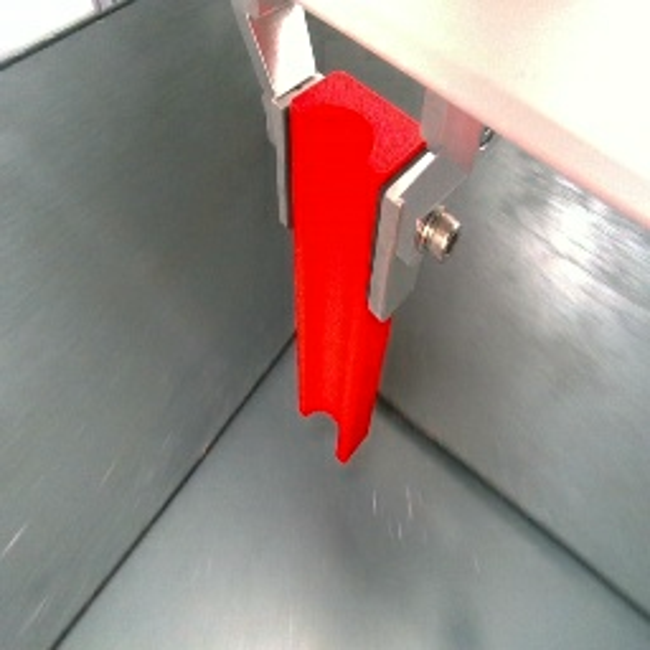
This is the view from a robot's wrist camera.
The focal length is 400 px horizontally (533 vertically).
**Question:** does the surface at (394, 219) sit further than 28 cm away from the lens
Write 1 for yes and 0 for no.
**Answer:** 0

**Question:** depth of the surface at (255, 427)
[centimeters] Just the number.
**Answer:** 29.8

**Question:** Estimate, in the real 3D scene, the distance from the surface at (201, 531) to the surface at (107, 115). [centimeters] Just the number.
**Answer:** 21.0

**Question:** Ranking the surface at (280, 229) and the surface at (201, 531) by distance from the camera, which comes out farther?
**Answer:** surface at (280, 229)

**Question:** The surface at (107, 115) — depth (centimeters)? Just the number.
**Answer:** 24.7

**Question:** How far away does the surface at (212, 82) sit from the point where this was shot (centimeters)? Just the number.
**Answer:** 28.8

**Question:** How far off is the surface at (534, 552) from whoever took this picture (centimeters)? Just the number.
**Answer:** 25.7

